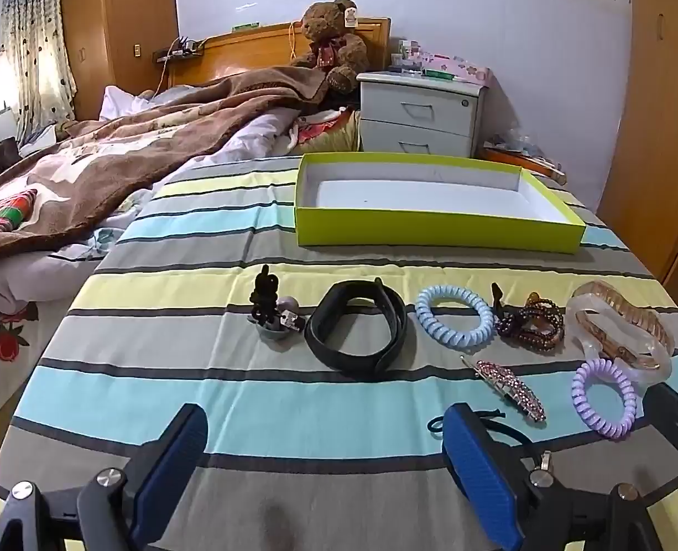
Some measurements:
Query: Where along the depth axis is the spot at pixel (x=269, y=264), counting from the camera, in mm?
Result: approx. 255 millimetres
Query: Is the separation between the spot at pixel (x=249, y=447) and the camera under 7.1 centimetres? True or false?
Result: false
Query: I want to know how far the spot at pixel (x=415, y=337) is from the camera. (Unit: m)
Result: approx. 0.200 metres
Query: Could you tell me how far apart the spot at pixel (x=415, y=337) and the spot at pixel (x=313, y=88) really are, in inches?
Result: approx. 46.6 inches
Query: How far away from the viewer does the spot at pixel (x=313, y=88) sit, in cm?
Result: approx. 112.2 centimetres
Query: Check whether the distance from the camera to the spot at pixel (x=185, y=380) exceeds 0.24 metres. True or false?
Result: false
